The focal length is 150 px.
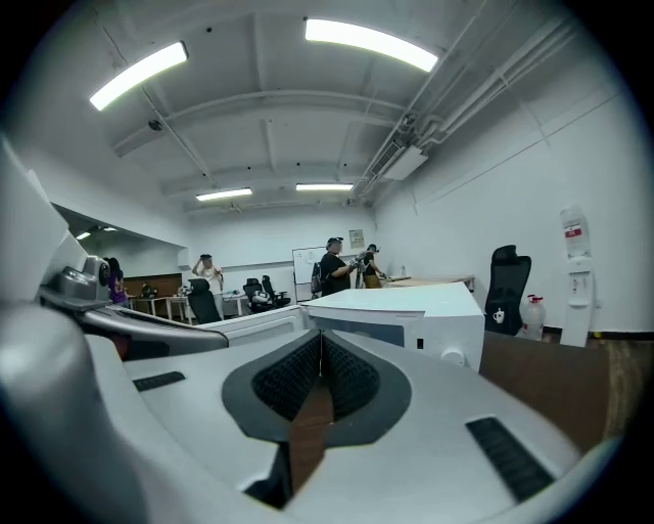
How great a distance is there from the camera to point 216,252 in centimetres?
377.3

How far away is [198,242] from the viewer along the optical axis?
3.700 metres

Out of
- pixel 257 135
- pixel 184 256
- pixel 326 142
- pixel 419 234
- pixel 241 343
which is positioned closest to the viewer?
pixel 241 343

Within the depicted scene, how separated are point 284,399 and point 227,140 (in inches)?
133.84

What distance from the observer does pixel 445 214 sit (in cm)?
233.9

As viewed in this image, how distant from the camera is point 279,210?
4241mm

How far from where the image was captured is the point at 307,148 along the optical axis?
9.005ft

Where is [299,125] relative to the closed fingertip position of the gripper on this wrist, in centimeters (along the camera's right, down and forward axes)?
(-38.9, -231.1, 204.5)

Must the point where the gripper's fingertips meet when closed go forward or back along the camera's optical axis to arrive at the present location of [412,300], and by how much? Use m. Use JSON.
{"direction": "forward", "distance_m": 0.211}

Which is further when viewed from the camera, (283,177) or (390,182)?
(390,182)

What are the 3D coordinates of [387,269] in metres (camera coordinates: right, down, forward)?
(1.869, 0.338, 4.283)

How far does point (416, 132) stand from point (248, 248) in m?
4.510

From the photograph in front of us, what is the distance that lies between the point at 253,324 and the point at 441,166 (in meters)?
3.505

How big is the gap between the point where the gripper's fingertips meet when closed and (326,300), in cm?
39.7

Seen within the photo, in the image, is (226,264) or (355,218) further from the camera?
(355,218)

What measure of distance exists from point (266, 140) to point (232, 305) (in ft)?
11.790

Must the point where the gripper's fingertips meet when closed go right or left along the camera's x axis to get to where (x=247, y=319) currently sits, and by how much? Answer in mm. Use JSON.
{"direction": "left", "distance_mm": 181}

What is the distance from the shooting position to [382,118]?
6.362 feet

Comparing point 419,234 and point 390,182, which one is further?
point 390,182

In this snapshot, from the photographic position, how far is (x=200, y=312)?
1.288 meters

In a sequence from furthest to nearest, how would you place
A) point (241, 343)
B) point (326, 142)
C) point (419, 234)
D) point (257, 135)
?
point (419, 234), point (326, 142), point (257, 135), point (241, 343)

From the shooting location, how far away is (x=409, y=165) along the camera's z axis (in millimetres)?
2572

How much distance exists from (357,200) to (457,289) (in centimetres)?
466.3

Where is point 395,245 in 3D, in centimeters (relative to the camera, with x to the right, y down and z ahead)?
(192.8, -34.2, 387.7)

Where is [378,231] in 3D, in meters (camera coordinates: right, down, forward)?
(1.719, -0.814, 4.622)

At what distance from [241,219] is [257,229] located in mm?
553

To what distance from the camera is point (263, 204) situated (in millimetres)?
3907
